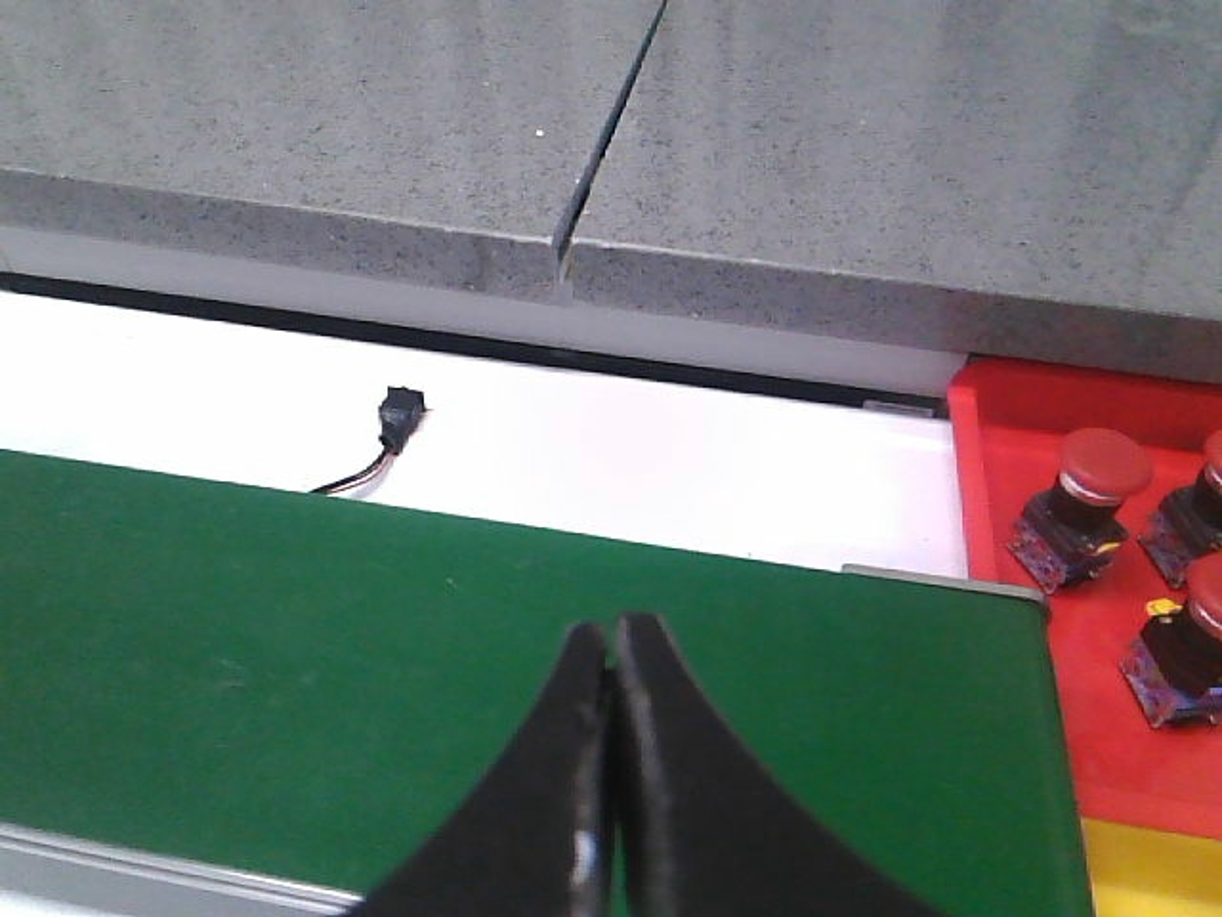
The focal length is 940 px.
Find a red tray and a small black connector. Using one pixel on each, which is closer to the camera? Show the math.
Red tray: pixel (1138, 774), depth ≈ 38.4 cm
Small black connector: pixel (401, 411), depth ≈ 51.1 cm
Compare the depths: 38.4 < 51.1
Closer to the camera: red tray
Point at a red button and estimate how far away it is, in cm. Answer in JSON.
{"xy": [1104, 463], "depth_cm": 40.0}
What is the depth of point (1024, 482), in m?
0.494
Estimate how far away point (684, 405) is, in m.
0.536
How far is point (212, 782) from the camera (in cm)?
30.9
